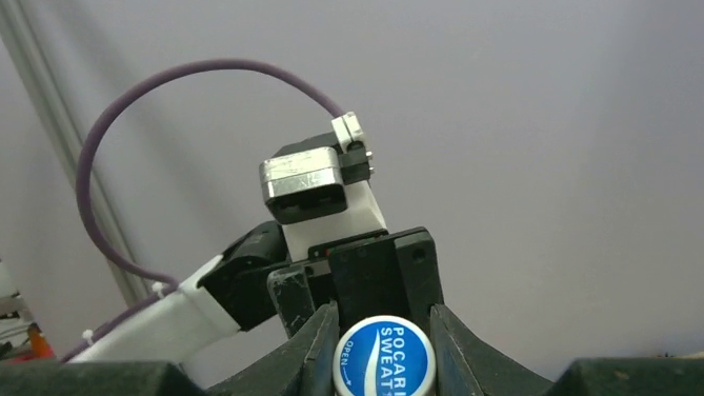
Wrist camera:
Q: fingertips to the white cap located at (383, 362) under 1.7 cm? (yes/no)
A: No.
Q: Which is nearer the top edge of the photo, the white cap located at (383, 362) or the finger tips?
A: The finger tips.
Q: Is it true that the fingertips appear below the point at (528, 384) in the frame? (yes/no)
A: No.
